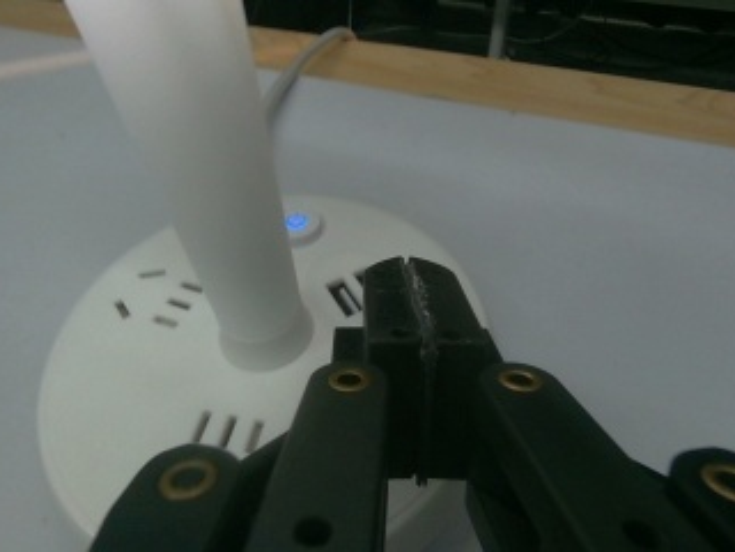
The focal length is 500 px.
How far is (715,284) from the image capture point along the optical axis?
0.18 meters

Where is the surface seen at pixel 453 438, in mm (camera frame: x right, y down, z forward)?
(14, 26, 81)

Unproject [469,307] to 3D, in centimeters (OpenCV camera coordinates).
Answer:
(1.8, 0.6, 9.0)

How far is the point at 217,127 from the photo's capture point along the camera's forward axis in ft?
0.25

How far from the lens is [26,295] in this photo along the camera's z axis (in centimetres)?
17.9

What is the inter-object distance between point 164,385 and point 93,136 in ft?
0.61

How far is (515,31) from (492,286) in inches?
69.77

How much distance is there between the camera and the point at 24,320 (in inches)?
6.74

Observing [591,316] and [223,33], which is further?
[591,316]

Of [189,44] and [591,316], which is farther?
[591,316]

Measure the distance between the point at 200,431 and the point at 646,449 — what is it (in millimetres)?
119

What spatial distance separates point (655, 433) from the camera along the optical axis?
0.465 ft

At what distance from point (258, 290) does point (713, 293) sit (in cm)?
15.9

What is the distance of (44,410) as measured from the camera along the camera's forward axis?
0.380 feet

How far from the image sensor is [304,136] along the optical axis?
244 millimetres

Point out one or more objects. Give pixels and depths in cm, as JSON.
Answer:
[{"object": "white stem", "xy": [203, 173], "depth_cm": 8.0}]

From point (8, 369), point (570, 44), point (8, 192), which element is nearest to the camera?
point (8, 369)

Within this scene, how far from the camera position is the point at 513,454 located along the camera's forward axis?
0.205 feet
